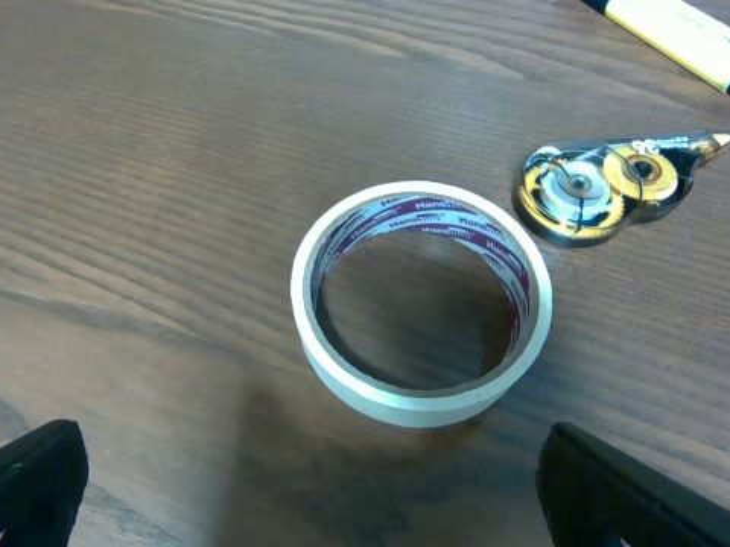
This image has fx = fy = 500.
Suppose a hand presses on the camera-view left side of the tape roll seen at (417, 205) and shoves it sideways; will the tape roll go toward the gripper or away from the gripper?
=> away from the gripper
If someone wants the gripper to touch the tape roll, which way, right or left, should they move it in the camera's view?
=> right
